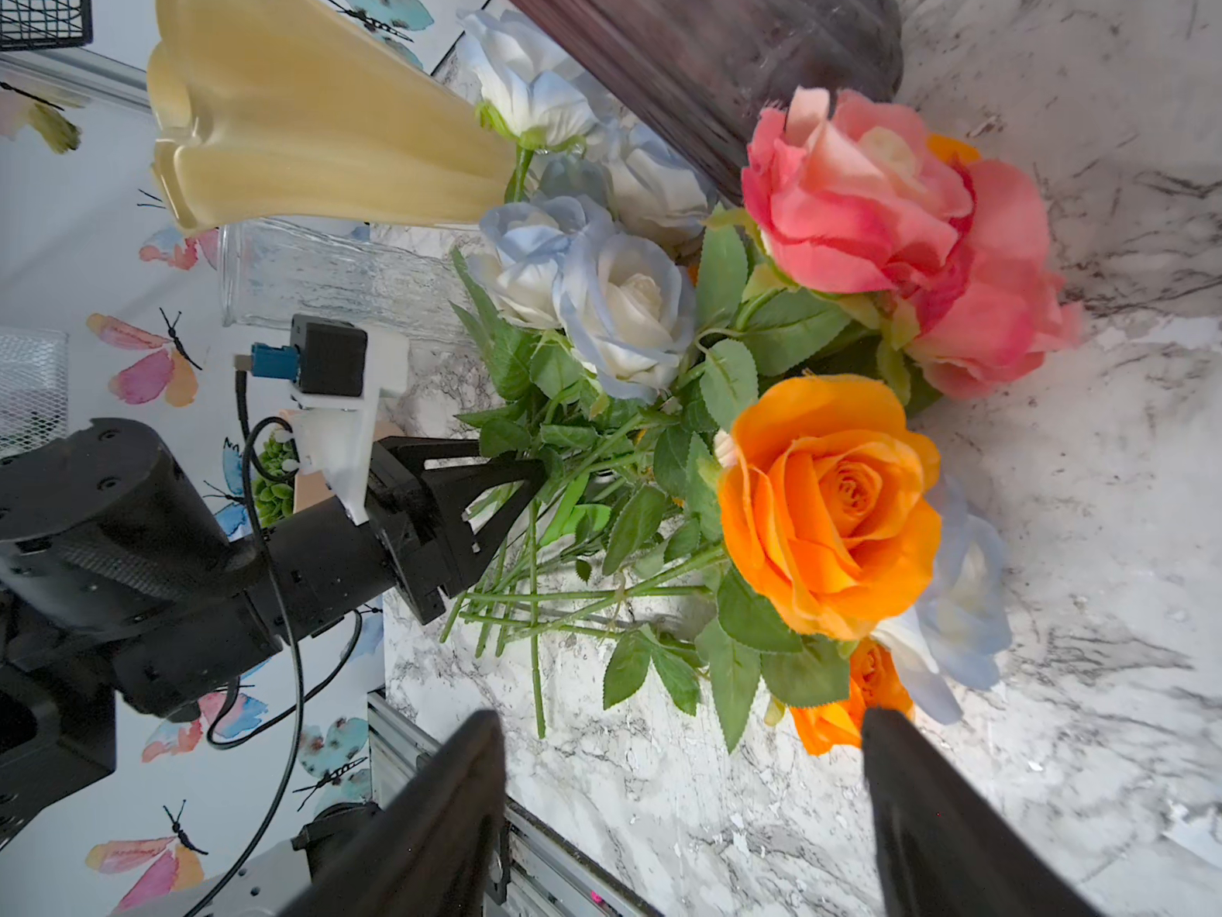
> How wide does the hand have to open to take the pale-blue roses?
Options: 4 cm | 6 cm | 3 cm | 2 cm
6 cm
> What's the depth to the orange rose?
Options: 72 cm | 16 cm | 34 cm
16 cm
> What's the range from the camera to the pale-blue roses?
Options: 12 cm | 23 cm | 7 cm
23 cm
